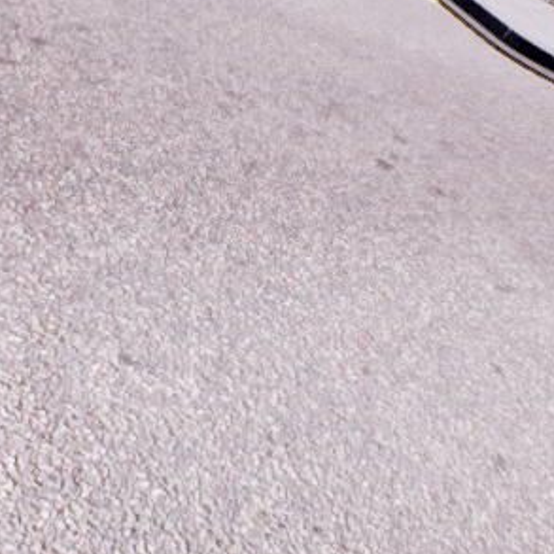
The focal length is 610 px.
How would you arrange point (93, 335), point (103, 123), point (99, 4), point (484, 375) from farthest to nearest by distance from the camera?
point (99, 4) → point (103, 123) → point (484, 375) → point (93, 335)

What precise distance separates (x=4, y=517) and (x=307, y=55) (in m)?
5.29

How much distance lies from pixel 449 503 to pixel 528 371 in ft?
4.11

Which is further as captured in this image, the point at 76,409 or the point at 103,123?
the point at 103,123

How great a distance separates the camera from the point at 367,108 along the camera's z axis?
562cm

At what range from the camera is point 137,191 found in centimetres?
330

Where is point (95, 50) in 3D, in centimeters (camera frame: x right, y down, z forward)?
(-131, -162, 439)

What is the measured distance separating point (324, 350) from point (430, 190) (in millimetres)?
2354

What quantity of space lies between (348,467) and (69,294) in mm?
1382

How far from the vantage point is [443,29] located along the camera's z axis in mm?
9366

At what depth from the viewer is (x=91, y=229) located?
292cm

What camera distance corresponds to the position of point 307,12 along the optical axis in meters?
7.23

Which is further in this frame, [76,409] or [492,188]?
[492,188]

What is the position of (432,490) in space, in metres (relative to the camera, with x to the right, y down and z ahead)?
(0.65, 0.90, 2.52)

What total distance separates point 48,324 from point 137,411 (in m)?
0.52

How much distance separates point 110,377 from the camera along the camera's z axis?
2323mm

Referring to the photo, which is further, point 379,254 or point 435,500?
point 379,254

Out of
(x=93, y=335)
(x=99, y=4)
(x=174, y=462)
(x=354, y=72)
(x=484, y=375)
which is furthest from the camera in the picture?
(x=354, y=72)

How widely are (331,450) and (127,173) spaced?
1.92m

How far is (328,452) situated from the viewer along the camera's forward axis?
2461 mm

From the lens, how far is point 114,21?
4.89 m

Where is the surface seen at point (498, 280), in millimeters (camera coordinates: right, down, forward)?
(1481, 37, 4122)

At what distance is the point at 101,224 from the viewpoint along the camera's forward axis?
2983 millimetres
